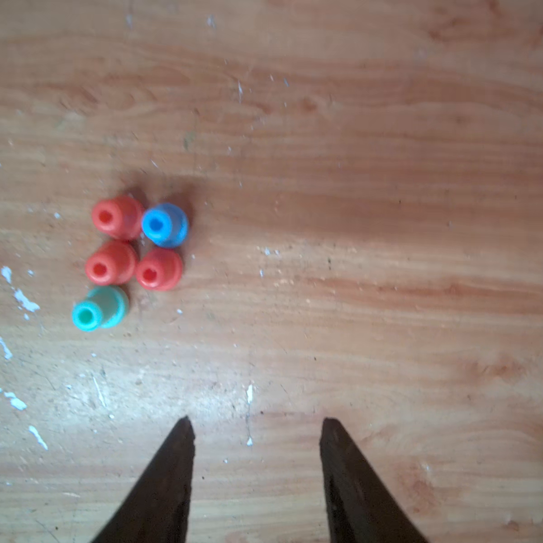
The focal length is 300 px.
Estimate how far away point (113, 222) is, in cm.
16.8
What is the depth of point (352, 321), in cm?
22.0
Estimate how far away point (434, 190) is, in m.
0.22
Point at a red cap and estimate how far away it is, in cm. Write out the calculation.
Position in the image: (109, 268)
Edges: (93, 282), (132, 247)
Size in pixels = √((132 − 93)² + (282 − 247)²) = 52 px
Actual size ≈ 3.1 cm
Depth = focal length × actual size / size in pixels = 300 × 3.1 / 52 = 17.9 cm
